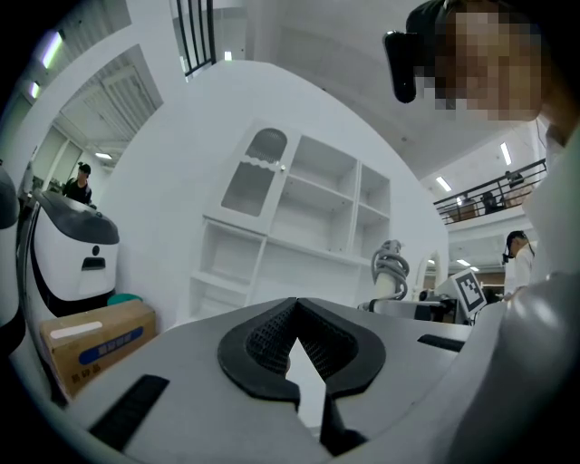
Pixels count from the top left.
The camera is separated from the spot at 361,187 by 0.984 metres.
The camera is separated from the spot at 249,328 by 0.061 metres.
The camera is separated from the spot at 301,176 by 0.934 metres.
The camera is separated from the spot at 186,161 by 0.715 metres.
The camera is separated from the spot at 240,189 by 0.586 metres.
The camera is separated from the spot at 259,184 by 0.609 metres.
